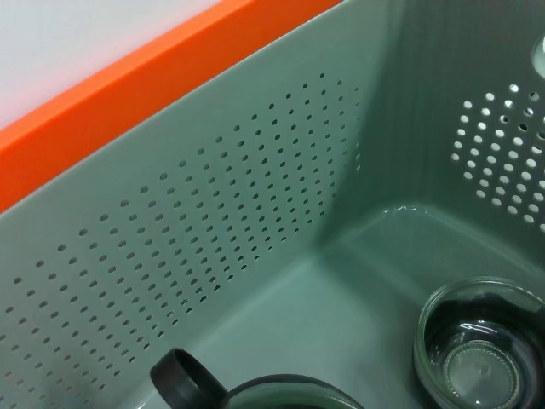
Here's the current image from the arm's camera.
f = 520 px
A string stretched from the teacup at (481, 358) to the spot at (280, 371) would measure 113 mm.
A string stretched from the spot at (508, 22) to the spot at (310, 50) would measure 91 mm.
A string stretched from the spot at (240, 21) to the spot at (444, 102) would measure 141 mm.
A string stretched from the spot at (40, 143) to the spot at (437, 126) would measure 221 mm.
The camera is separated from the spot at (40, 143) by 180 mm.
